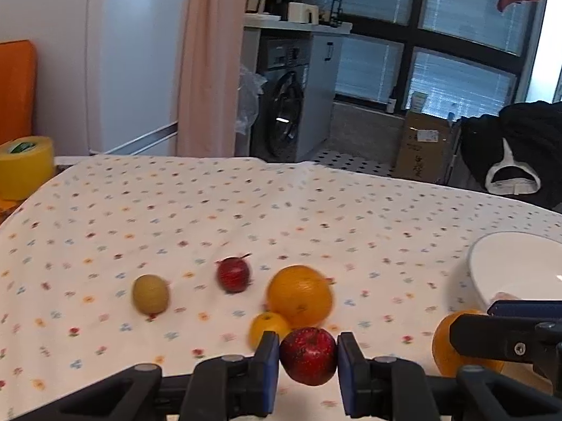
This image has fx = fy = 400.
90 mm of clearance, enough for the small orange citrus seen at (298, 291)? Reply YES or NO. YES
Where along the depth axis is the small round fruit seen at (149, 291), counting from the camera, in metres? Around 0.245 m
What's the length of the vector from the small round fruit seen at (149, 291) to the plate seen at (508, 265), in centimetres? Around 30.0 cm
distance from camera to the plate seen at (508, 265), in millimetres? Around 334 mm
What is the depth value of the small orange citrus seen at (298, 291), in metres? Around 0.246 m
